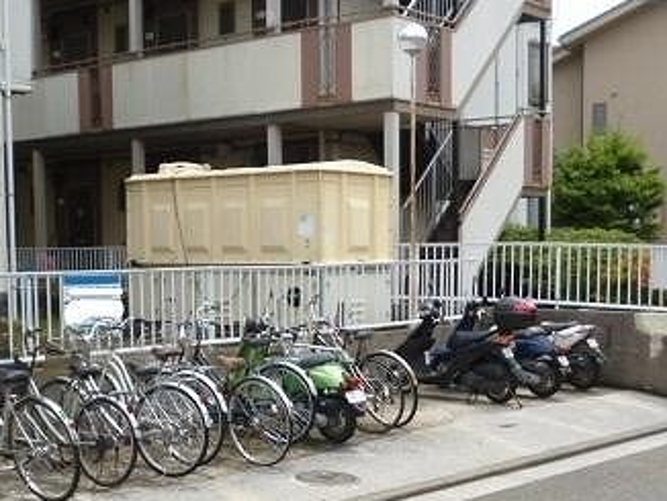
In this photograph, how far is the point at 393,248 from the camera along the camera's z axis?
14.6 metres

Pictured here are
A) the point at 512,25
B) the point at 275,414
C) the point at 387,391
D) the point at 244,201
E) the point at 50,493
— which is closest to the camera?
the point at 50,493

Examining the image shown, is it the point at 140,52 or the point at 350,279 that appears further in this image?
the point at 140,52

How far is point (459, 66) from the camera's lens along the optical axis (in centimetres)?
1781

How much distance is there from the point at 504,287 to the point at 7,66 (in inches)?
267

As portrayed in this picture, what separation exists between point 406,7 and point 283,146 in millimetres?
3644

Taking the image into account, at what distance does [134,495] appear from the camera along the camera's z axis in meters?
7.92

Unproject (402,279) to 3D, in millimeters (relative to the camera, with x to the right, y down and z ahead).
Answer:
(807, 344, 13528)

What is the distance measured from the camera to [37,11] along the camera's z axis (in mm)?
22491

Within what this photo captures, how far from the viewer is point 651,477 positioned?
9053 mm

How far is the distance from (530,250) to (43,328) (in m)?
7.09

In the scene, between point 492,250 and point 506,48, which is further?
point 506,48

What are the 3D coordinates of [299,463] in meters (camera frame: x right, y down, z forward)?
(-0.28, 1.77, 9.35)

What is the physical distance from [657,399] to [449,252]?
3.06 meters

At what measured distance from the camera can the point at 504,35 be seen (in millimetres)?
19059

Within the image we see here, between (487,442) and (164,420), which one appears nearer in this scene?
(164,420)

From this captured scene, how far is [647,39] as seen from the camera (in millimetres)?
33562

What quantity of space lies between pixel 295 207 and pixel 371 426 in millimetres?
3417

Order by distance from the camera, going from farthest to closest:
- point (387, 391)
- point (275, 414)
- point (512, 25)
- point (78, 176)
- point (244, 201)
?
point (78, 176), point (512, 25), point (244, 201), point (387, 391), point (275, 414)

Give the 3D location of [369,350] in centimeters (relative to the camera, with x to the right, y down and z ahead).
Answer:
(39, 109, 1235)

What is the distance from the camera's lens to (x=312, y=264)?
1219 cm

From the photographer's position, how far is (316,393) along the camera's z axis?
31.2ft

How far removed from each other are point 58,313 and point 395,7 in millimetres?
8703
